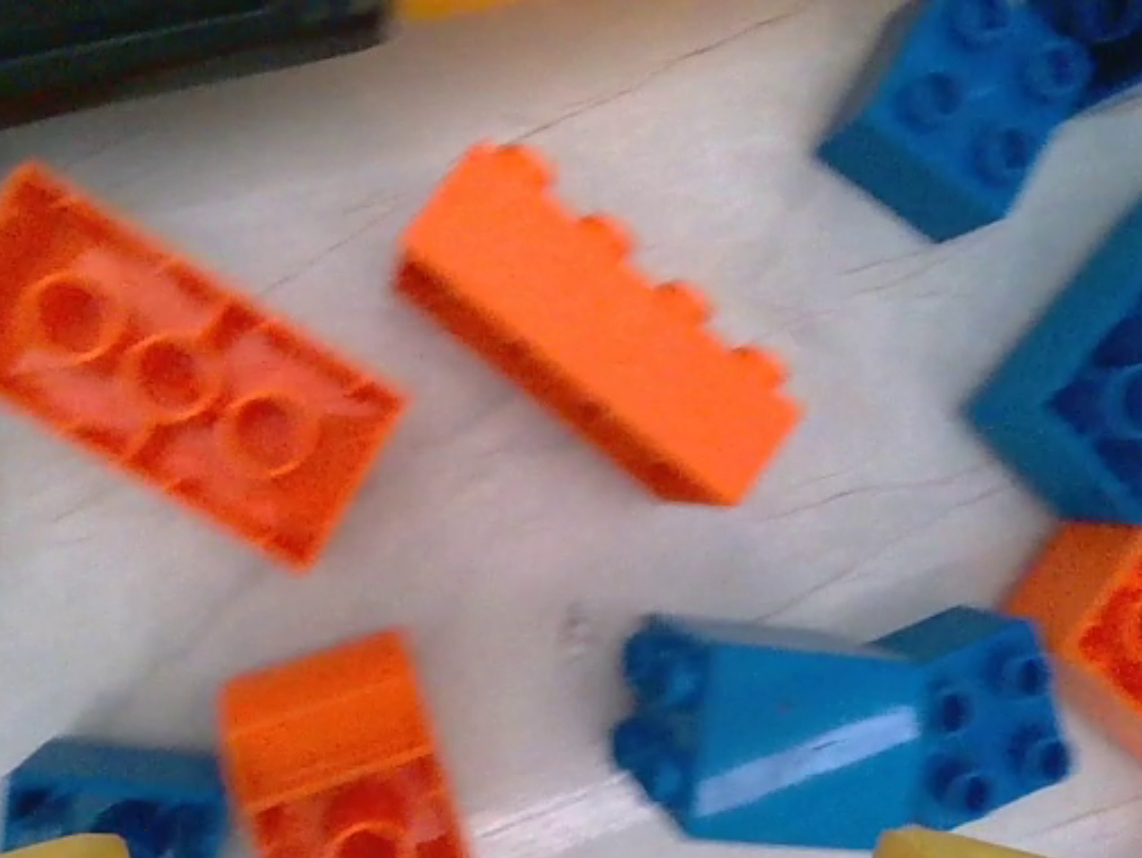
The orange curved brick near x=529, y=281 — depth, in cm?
12.7 cm.

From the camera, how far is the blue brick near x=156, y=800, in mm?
I'd say 135 mm.

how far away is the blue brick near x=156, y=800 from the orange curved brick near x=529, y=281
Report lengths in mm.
Around 96 mm, point to point.

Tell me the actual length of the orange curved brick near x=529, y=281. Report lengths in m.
It measures roughly 0.063 m.

